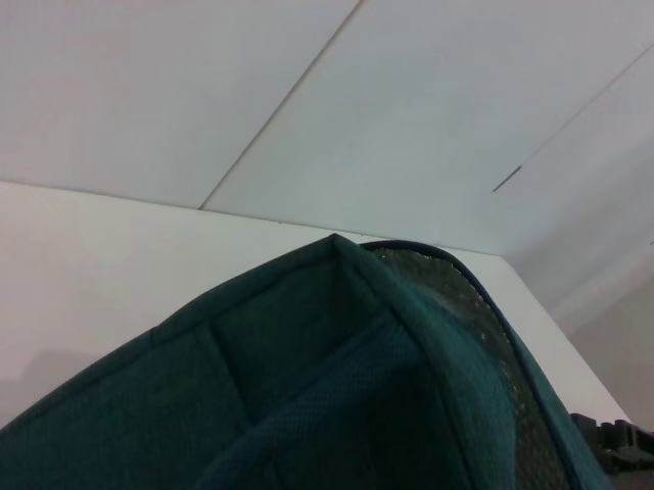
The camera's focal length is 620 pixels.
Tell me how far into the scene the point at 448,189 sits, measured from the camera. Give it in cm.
I'd estimate 68.6 centimetres.
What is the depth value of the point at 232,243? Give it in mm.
About 524 millimetres from the camera.
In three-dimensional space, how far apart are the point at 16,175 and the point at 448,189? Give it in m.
I'd say 0.438 metres.
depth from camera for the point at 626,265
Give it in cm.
Its depth is about 137.0 centimetres.
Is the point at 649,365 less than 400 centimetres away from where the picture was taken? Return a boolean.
True
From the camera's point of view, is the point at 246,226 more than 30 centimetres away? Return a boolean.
True
